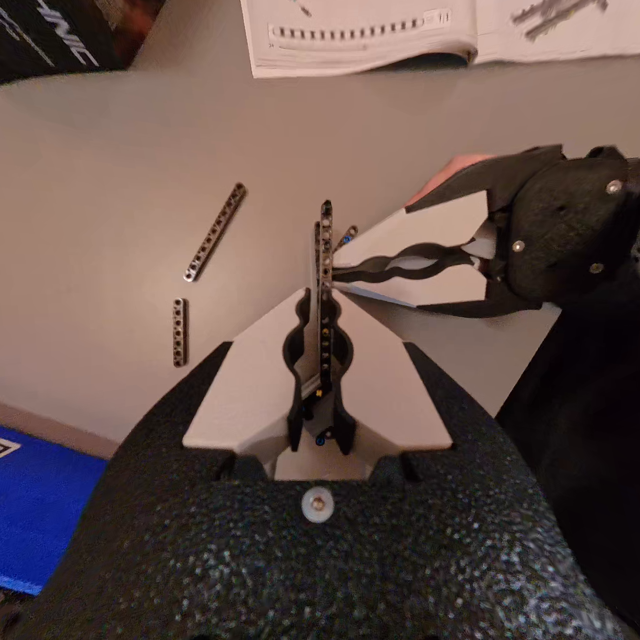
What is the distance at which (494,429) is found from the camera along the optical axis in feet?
0.22

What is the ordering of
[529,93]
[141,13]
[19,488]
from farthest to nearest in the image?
[529,93], [141,13], [19,488]

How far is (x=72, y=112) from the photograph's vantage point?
19.5cm

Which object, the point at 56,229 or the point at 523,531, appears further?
the point at 56,229

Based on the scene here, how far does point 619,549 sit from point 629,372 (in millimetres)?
140

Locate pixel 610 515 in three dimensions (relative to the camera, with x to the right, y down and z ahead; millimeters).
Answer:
(234, 157, 216)

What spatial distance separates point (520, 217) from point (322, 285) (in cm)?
11.2

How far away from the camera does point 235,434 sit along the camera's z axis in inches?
2.59

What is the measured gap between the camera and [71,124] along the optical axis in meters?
0.20

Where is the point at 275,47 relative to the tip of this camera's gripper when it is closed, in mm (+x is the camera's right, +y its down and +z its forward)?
(-35, -201, 60)

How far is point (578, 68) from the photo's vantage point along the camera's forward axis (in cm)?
25.4

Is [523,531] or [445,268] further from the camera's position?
[445,268]

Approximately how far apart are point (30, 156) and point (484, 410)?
0.31 metres

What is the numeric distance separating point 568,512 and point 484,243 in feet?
0.87

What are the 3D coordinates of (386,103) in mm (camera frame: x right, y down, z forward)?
(57, -185, 230)

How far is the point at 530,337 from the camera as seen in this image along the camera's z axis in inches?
10.51

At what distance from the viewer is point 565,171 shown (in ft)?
0.42

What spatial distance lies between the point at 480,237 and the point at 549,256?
36 millimetres

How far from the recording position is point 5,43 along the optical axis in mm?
165

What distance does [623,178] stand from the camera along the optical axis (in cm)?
12.5

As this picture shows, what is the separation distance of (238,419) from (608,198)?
0.19 metres

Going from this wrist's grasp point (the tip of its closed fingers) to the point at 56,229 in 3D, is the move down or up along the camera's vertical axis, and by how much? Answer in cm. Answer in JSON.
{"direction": "up", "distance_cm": 5.3}

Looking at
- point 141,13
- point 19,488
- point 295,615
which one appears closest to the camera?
point 295,615

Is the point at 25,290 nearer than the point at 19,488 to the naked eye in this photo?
No

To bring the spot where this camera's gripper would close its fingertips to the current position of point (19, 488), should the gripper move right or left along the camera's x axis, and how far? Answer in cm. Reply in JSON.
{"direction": "left", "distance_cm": 18.0}

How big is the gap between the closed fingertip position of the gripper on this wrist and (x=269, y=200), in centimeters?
11.6

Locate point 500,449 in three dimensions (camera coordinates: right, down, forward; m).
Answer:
(0.043, 0.030, 0.063)
